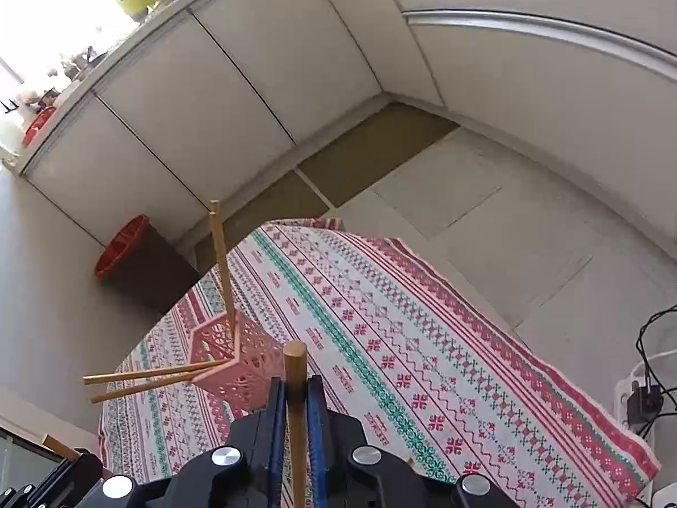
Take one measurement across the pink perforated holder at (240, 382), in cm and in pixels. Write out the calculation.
Actual size ≈ 9.4 cm
Edges: (212, 394), (256, 323)
Apparent size = √((256 - 212)² + (394 - 323)²) = 84 px
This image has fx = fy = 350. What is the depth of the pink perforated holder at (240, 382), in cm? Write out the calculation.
Depth = focal length × actual size / apparent size = 350 × 9.4 / 84 = 39.2 cm
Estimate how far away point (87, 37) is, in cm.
107.0
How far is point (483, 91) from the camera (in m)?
0.64
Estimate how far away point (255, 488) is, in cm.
7.2
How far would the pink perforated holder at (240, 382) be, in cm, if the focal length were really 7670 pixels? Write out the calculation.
Depth = focal length × actual size / apparent size = 7670 × 9.4 / 84 = 858.3 cm
